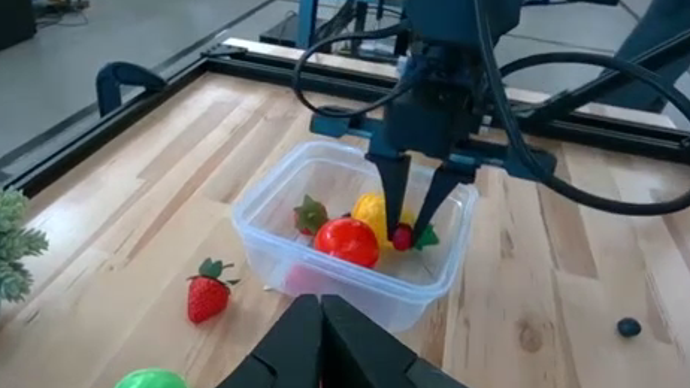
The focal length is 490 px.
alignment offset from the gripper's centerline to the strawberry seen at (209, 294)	left 6.6 cm, down 11.1 cm
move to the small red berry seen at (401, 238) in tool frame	right 9.0 cm, down 8.8 cm, forward 29.5 cm
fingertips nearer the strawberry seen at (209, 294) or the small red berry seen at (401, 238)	strawberry
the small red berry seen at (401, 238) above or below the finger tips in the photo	above
